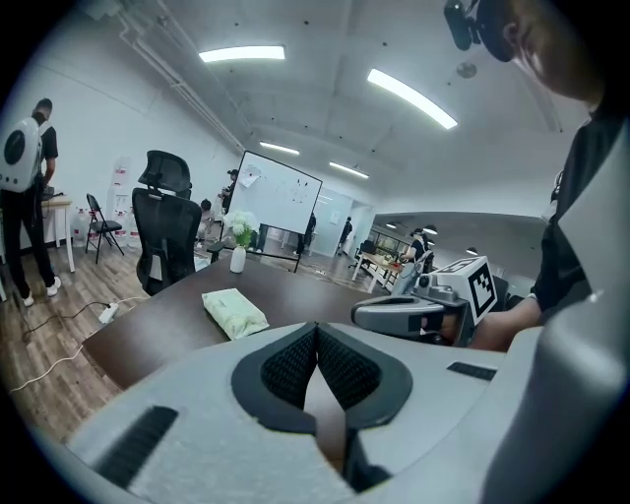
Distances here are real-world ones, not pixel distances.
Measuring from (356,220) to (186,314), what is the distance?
18.447 ft

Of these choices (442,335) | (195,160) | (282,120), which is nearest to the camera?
(442,335)

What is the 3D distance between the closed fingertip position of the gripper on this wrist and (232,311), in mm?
323

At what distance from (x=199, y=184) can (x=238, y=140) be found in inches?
76.98

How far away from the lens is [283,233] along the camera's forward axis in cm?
472.1

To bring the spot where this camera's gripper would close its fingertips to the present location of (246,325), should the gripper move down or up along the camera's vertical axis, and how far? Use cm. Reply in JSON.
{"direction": "down", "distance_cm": 13.7}

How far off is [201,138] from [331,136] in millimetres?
3703

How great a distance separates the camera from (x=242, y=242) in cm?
62.1

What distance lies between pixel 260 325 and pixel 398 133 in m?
4.44

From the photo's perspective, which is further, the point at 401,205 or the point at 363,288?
the point at 401,205

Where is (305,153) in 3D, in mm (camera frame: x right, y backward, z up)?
(-273, -4388, 3185)

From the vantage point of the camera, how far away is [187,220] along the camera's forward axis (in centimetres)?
66.0

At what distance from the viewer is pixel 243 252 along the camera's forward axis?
2.143 feet

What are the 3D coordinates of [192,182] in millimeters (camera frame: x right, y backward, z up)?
(-3220, -3092, 1780)

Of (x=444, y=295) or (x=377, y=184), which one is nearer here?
(x=444, y=295)

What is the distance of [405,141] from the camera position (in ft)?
9.54

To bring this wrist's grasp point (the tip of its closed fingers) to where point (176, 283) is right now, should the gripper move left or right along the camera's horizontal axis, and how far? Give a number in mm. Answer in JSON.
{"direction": "left", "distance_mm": 489}

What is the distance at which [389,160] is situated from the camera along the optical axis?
4.03 m

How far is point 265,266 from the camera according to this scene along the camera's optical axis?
0.83 m

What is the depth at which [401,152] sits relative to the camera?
3.39m

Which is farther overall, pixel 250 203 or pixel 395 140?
pixel 395 140

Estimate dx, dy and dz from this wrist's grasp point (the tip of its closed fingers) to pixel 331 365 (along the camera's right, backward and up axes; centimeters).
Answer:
(0.3, 2.8, -2.2)

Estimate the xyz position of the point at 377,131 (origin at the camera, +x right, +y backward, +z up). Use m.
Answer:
(1.614, -3.017, 3.009)

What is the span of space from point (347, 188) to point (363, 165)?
96.4 centimetres

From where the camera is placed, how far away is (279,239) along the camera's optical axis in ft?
15.86

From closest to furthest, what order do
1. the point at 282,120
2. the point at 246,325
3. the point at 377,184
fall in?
the point at 246,325 → the point at 282,120 → the point at 377,184

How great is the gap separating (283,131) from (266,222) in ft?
12.86
